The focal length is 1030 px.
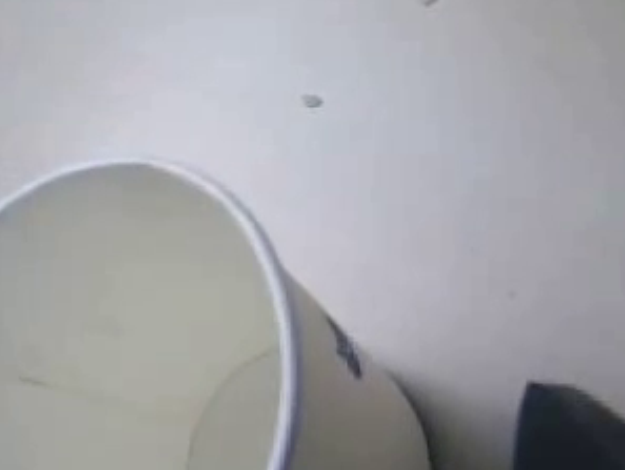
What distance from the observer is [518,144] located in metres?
0.221

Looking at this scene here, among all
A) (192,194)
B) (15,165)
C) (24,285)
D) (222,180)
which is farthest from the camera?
(15,165)

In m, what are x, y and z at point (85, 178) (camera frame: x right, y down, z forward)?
(-0.036, -0.009, 0.160)

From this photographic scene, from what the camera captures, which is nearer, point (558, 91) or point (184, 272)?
point (184, 272)

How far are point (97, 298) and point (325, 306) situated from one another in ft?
0.202

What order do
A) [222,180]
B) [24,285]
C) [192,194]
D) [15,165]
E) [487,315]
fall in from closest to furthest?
[192,194] → [24,285] → [487,315] → [222,180] → [15,165]

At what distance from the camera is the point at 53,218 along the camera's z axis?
0.167 m

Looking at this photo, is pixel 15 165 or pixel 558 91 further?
pixel 15 165

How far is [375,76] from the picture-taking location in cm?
24.1

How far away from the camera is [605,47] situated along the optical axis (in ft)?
0.719

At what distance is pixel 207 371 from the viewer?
0.750 ft

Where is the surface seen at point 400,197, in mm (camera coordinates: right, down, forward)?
(19, -8, 229)

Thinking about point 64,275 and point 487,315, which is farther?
point 487,315

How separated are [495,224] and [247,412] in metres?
0.067

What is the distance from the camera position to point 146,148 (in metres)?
0.265

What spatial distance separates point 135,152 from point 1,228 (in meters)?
0.104

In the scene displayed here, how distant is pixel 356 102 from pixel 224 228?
93 mm

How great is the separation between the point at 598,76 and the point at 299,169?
0.224ft

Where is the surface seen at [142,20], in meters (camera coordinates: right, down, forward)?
(-0.047, -0.059, 0.280)

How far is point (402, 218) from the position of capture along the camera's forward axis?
0.227m

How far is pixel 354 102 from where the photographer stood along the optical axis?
24.2cm

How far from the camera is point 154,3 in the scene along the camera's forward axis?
0.920 ft

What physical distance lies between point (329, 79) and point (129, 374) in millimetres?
87
